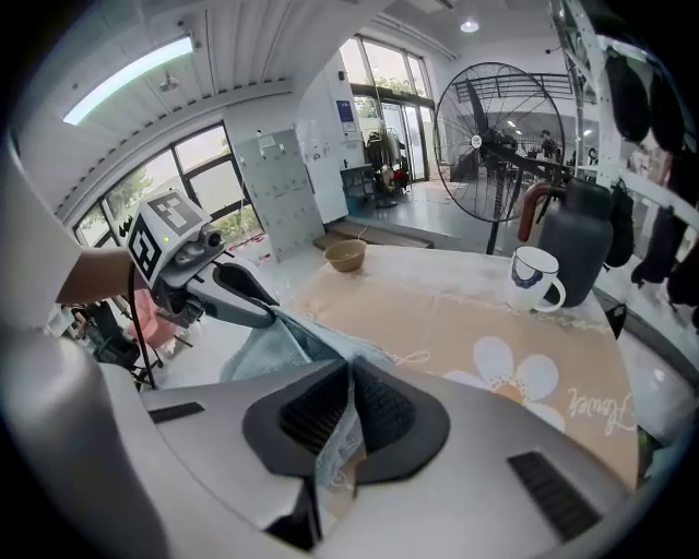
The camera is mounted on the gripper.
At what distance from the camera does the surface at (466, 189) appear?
77.1 centimeters.
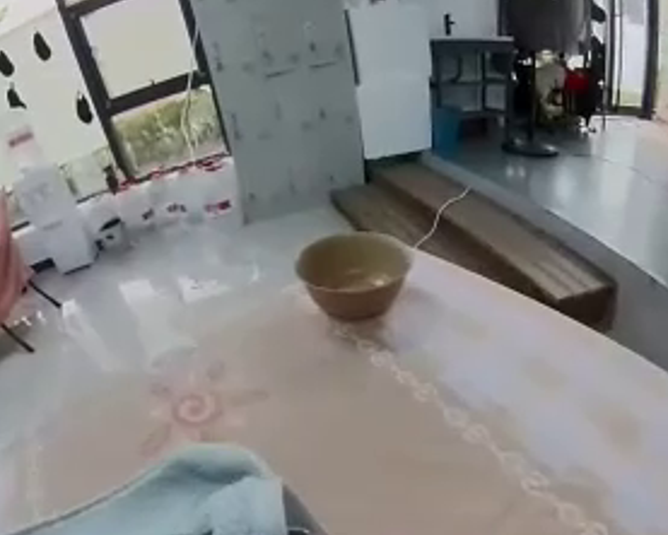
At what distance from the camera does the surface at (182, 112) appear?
287.4 centimeters.
